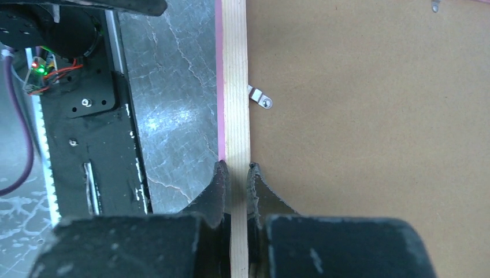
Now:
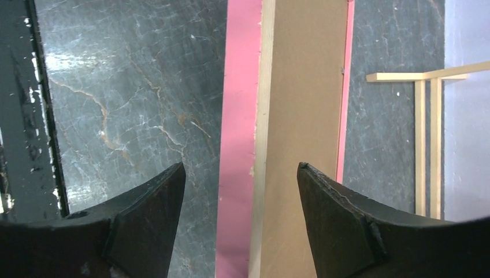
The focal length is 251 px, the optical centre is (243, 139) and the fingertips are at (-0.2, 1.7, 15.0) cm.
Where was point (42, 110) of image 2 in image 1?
[144, 205]
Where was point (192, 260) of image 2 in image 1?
out of view
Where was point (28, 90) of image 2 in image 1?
[135, 189]
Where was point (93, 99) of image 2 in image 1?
[180, 191]
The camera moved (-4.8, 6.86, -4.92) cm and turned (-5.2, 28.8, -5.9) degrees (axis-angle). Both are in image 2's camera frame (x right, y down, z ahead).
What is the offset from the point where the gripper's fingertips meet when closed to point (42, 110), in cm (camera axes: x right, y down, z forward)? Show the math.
Same point in image 1: (144, 205)
Lens distortion: small
Without the rotation = (144, 205) rotated by (5.2, -28.8, 5.9) degrees = (-63, 182)
Disparity in x = -63 - 42 = -105 px
Pixels from centre = -63 - 243 = -306 px
Depth = (focal length * move right - pixels from centre * move ahead) / disparity = (251 * (-4.8) - (-306) * (-4.92)) / (-105) = (-1204.8 - 1505.52) / (-105) = -2710.32 / (-105) = 25.8 cm
Right of the camera ≈ -21.0 cm
Down from the camera ≈ -3.1 cm
Offset = (right, down, depth) - fingertips = (-21.0, -3.1, 25.8) - (-0.2, 1.7, 15.0) = (-20.8, -4.8, 10.8) cm
Is that point where the fingertips would close? no
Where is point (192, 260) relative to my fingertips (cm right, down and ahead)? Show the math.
Same point in image 1: out of view, so can't triangulate
Estimated depth ≈ 33.7 cm
Right of the camera ≈ -7.0 cm
Down from the camera ≈ 16.4 cm
Offset = (right, down, depth) - fingertips = (-7.0, 16.4, 33.7) - (-0.2, 1.7, 15.0) = (-6.8, 14.7, 18.7) cm
Is that point where the fingertips would close? no
